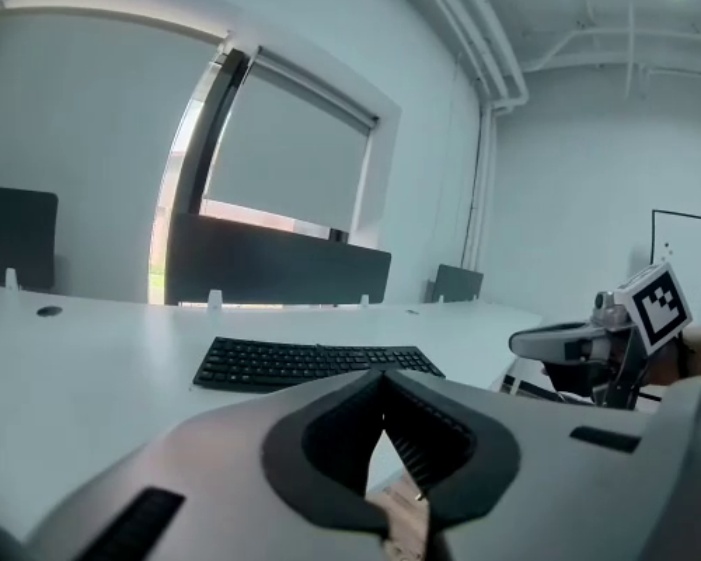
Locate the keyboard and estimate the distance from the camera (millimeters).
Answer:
[311, 362], 372 millimeters

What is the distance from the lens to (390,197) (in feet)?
3.125

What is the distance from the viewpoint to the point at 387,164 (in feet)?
3.045

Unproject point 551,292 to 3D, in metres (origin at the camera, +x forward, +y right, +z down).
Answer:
(1.305, 1.658, 0.124)

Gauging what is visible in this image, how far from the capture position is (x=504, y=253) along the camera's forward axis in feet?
5.249

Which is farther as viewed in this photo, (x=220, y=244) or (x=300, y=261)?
(x=300, y=261)

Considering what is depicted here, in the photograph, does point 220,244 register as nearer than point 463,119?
Yes

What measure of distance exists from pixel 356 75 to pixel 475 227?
1.429 m

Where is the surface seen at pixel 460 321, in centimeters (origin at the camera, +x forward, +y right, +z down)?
(86.2, 48.7, 19.2)

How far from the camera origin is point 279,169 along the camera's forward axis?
815 millimetres

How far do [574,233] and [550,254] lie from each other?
0.277 m

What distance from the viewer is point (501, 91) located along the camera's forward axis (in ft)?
3.952

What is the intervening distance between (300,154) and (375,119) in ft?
1.659

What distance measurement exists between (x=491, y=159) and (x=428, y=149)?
3.460 ft

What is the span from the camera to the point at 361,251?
80.9cm

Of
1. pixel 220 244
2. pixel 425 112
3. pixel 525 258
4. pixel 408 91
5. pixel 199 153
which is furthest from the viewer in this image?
pixel 525 258

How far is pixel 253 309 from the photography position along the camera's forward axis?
634mm

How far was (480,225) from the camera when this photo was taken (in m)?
1.550
